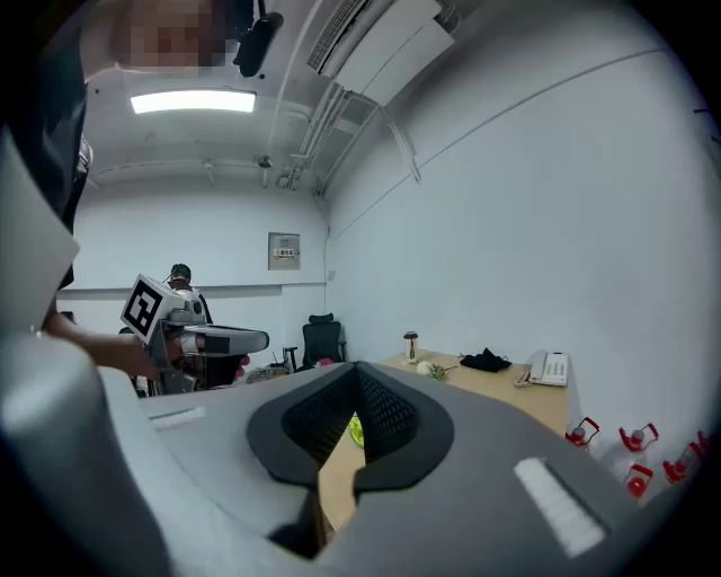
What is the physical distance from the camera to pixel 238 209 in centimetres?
216.3

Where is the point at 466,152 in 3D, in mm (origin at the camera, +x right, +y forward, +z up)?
(706, 857, 861)

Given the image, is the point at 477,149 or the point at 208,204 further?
the point at 208,204

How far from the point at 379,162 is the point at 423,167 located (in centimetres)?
67.5

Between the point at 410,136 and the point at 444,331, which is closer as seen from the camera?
the point at 444,331

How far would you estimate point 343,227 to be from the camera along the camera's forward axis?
241.2 cm

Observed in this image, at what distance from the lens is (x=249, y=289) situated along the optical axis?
87.33 inches

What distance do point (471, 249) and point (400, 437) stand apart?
1.105 m

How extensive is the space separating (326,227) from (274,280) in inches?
51.60

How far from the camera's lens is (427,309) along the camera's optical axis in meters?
1.201

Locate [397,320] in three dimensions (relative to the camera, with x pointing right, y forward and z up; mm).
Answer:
(326, 1478, -341)

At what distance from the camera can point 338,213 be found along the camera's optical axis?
2556 mm

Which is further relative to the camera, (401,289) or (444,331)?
(401,289)

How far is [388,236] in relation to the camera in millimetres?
1575

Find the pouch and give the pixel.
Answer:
(356, 428)

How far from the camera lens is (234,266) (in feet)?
6.856

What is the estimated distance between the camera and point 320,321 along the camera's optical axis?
249.3 cm

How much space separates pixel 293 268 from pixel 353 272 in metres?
1.048
